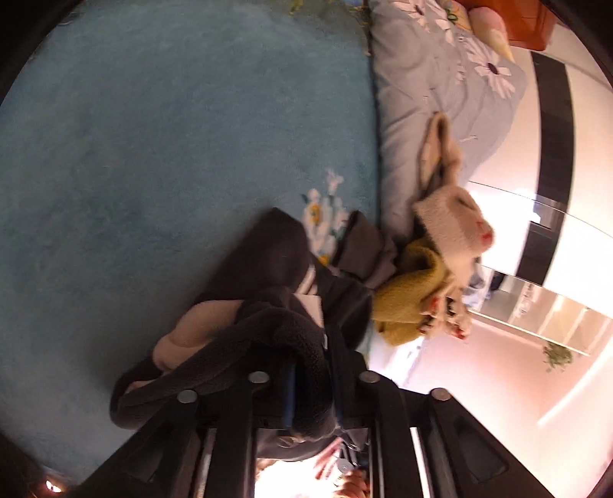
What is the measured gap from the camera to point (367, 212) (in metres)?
0.358

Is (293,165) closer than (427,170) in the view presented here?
Yes

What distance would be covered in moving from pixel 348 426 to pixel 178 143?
18.6 cm

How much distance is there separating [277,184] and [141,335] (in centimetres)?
17.7

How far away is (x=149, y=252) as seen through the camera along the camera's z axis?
13.7 cm

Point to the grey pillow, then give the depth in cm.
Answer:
(421, 95), 29.1 cm

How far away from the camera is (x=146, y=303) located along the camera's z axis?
0.142 m

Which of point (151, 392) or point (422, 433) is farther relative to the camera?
point (151, 392)

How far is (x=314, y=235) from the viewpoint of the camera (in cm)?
27.6

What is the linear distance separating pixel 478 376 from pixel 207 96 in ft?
10.474

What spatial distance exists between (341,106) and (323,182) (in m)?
0.108

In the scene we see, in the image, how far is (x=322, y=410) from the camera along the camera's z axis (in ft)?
0.287

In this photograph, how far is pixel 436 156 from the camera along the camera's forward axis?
0.424m

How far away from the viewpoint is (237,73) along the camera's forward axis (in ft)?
0.451

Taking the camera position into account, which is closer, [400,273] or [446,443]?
[446,443]

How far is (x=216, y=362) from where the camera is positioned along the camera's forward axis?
110 millimetres

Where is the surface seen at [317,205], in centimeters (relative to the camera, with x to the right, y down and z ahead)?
(0.9, -7.4, 26.5)

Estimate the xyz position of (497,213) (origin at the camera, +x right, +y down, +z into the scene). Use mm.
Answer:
(1267, -384, 1202)
